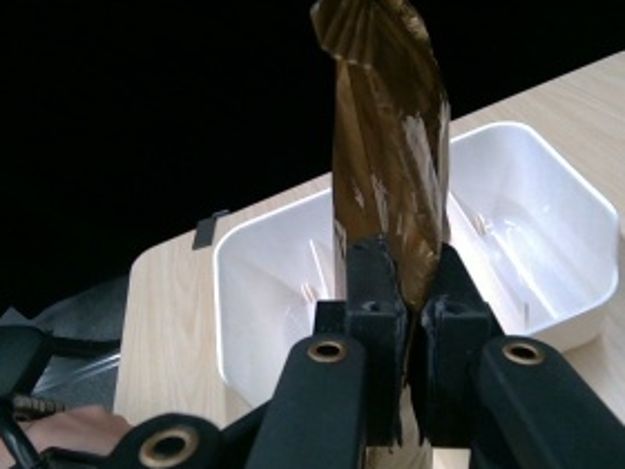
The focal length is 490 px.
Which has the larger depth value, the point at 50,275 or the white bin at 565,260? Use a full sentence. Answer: Between the point at 50,275 and the white bin at 565,260, the object deeper in the scene is the point at 50,275.
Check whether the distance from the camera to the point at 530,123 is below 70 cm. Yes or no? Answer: Yes.
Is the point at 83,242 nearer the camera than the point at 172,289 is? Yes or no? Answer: No.
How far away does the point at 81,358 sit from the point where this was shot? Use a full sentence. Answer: Looking through the camera, the point at 81,358 is about 139.3 cm away.
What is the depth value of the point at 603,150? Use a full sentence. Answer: The z-distance from the camera to the point at 603,150 is 40.8 cm.
